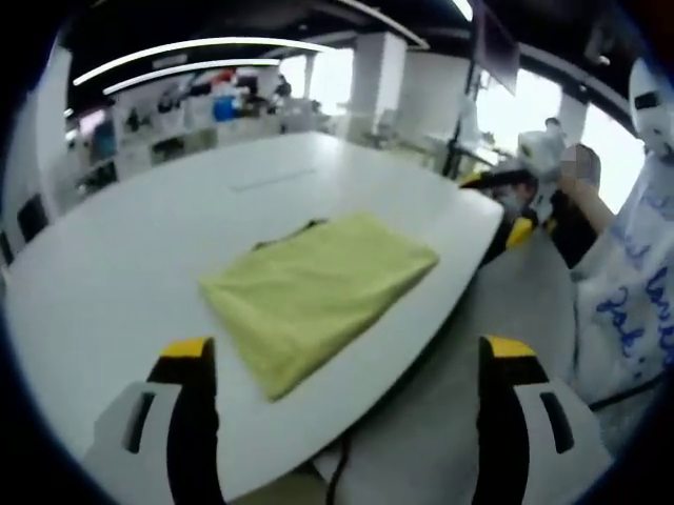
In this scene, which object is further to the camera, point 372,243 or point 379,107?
point 379,107

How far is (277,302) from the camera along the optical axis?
0.292 meters

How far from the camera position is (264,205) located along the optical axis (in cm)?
50.1

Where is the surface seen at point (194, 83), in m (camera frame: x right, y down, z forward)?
(-3.438, -3.727, 3.169)

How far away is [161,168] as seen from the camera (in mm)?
693

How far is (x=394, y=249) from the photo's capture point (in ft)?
1.366

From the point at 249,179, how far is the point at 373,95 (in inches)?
167.19

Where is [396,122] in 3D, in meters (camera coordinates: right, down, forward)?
(1.019, -2.480, 3.894)

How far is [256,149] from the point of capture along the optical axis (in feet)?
2.941

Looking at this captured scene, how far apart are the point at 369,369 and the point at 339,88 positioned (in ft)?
17.460

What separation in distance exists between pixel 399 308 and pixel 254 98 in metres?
5.051

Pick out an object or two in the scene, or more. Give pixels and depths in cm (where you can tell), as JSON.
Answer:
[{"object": "large white table", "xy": [126, 263]}, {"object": "yellow-green garment", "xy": [321, 293], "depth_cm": 31.7}, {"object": "template", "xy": [312, 224], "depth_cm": 44.7}]

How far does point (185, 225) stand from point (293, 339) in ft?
1.200

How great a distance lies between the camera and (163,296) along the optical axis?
0.260m

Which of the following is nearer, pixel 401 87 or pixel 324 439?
pixel 324 439

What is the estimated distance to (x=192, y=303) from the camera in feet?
0.867

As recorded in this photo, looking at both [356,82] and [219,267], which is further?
[356,82]

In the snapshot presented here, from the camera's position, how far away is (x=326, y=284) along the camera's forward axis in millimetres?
330
